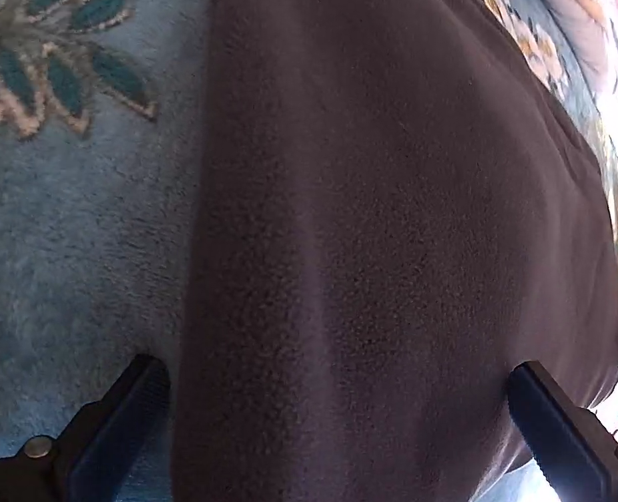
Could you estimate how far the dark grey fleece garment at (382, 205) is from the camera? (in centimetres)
Approx. 11.3 cm

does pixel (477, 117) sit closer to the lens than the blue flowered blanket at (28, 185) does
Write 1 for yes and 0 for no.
0

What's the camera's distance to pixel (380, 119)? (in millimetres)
Approx. 118 mm

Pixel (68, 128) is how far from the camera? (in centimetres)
Approx. 8.7 cm

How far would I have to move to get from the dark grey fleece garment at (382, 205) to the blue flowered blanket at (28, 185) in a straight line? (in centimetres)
Approx. 9.3 cm

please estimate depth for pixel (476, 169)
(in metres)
Approx. 0.135 m

